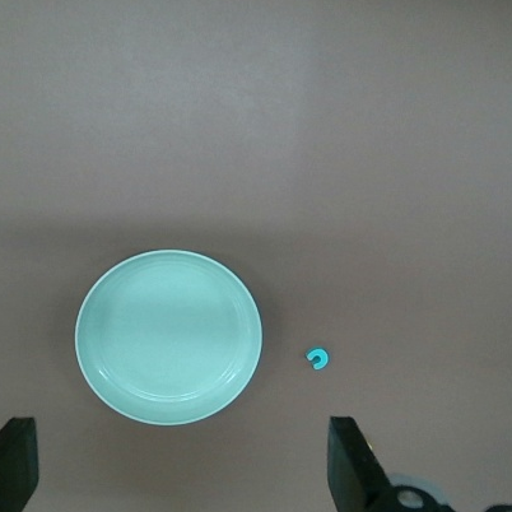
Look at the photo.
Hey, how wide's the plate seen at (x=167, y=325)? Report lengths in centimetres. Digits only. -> 19.8
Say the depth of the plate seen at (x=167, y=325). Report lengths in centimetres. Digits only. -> 54.4
